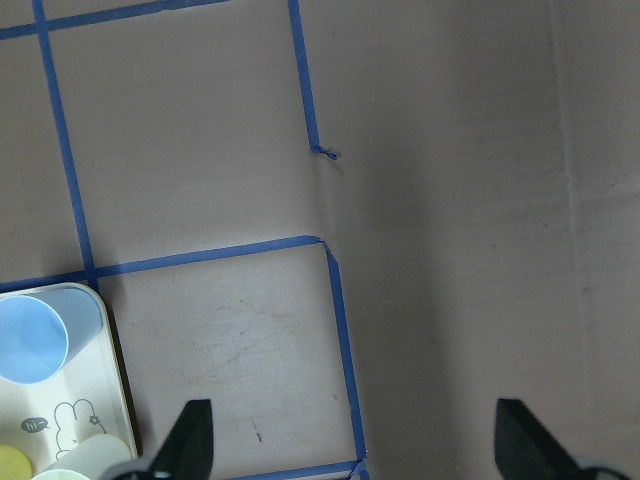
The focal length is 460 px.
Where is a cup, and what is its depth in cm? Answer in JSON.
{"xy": [47, 325], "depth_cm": 45.9}
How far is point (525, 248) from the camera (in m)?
0.456
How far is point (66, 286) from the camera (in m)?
0.456
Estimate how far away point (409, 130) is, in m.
0.445
